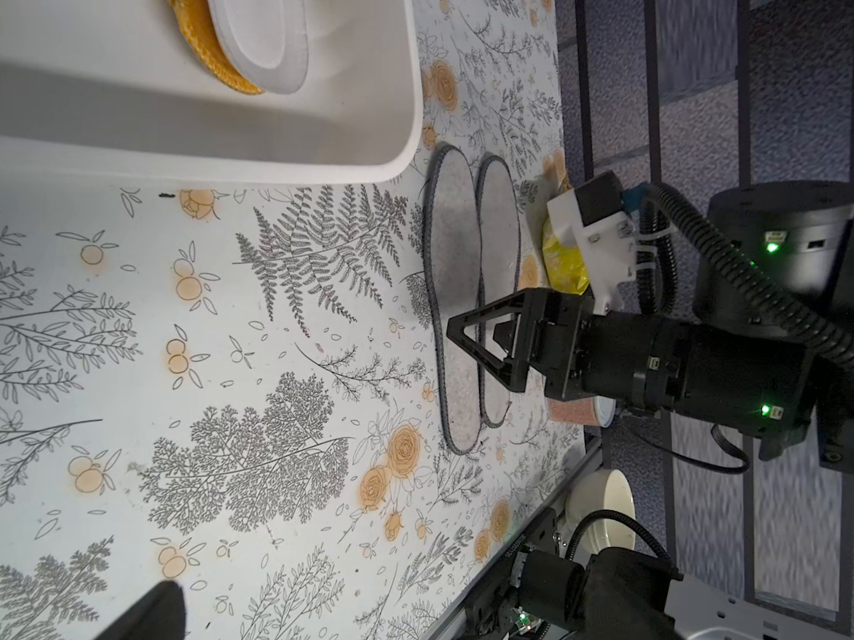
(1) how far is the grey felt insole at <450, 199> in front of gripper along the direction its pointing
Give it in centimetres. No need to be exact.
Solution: 33
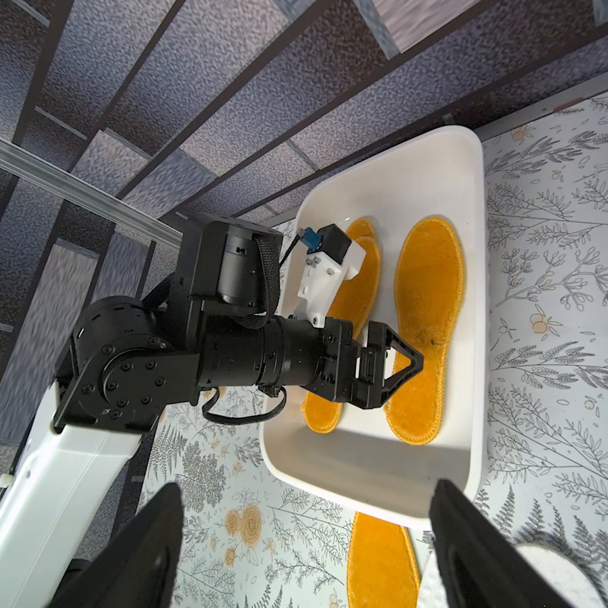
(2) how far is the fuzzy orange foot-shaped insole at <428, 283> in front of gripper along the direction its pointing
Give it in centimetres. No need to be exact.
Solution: 28
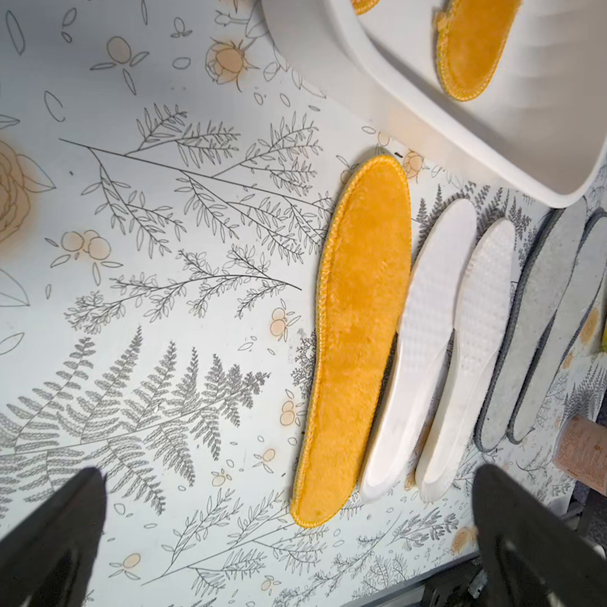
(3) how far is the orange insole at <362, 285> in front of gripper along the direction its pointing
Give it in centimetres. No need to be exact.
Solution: 15
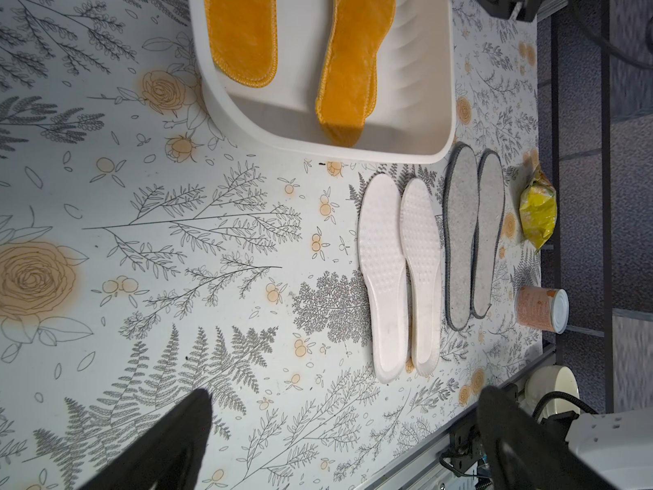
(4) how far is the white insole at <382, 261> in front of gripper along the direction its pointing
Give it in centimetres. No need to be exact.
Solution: 21
